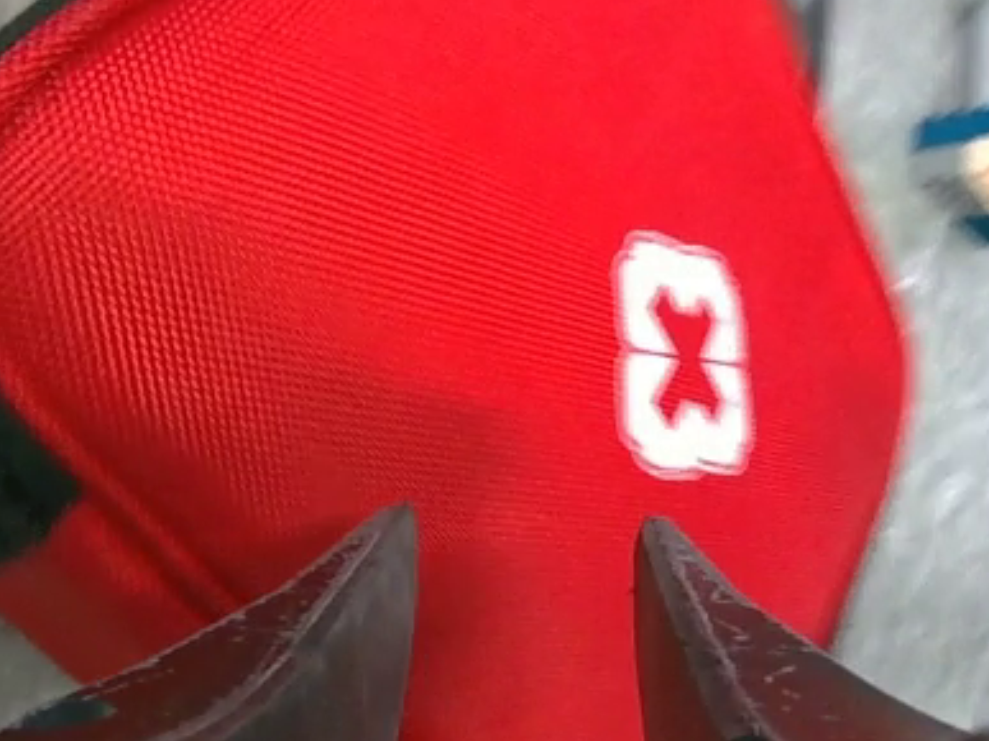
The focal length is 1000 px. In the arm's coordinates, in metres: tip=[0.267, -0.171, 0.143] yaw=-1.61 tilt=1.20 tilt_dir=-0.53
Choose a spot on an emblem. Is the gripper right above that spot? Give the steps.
Emblem: at (681, 353)
Going straight down, the gripper lands at: (377, 527)
Offset right in the picture ≈ 0.084 m
Offset up in the picture ≈ 0.039 m
Picture right, in the arm's axes = (cos(yaw), sin(yaw)) = (cos(-1.61), sin(-1.61)) = (-0.039, -0.999)
Picture up, in the arm's axes = (-sin(yaw), cos(yaw)) = (0.999, -0.039)
Move = offset right · picture right + offset up · picture up = 0.084 · (-0.039, -0.999) + 0.039 · (0.999, -0.039) = (0.036, -0.085) m
Goal = tip + move = (0.267, -0.171) + (0.036, -0.085) = (0.303, -0.256) m
Length of the move = √(0.036² + (-0.085)²) = 0.092 m
Lined up (within 0.02 m)? 0.092 ≥ 0.02, so no
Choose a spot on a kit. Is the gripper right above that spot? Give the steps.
Kit: at (364, 182)
Going straight down, the gripper lands at: (377, 527)
Offset right in the picture ≈ -0.007 m
Offset up in the picture ≈ 0.058 m
Picture right, in the arm's axes = (cos(yaw), sin(yaw)) = (cos(-1.61), sin(-1.61)) = (-0.039, -0.999)
Picture up, in the arm's axes = (-sin(yaw), cos(yaw)) = (0.999, -0.039)
Move = offset right · picture right + offset up · picture up = -0.007 · (-0.039, -0.999) + 0.058 · (0.999, -0.039) = (0.058, 0.005) m
Goal = tip + move = (0.267, -0.171) + (0.058, 0.005) = (0.325, -0.166) m
Length of the move = √(0.058² + 0.005²) = 0.058 m
Lined up (within 0.02 m)? 0.058 ≥ 0.02, so no
